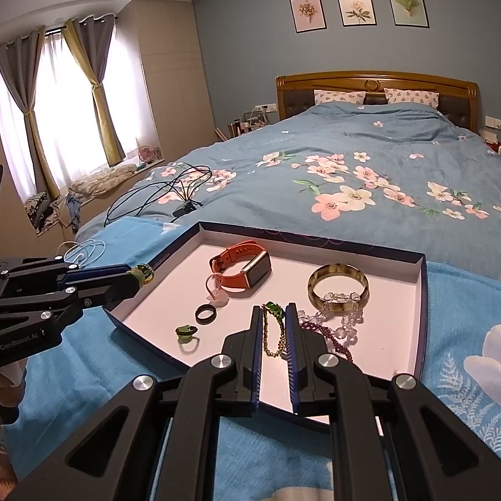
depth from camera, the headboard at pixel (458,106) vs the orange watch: farther
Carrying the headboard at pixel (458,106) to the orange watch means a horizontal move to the left in the frame.
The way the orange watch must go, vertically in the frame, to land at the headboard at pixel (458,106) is up.
